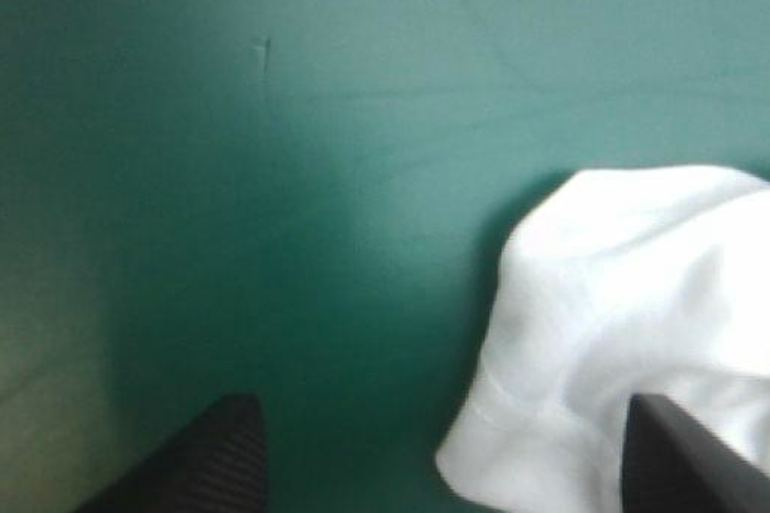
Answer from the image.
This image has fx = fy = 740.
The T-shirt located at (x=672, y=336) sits 2.0 inches from the gripper's fingertips.
